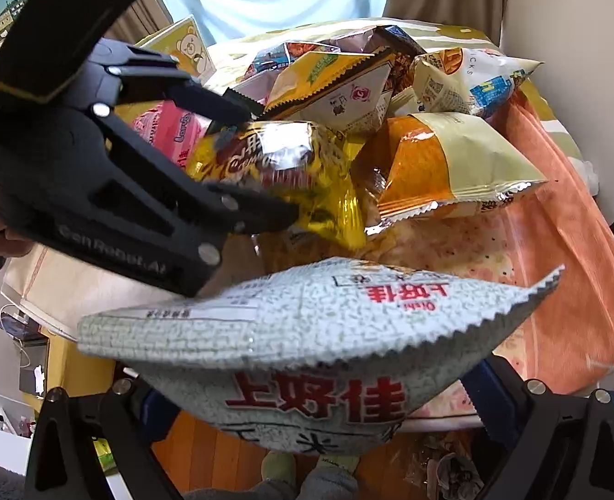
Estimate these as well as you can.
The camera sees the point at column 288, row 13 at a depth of 109.5 centimetres.
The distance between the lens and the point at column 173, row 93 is 12.7 centimetres.
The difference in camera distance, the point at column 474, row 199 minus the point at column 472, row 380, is 3.7 centimetres.
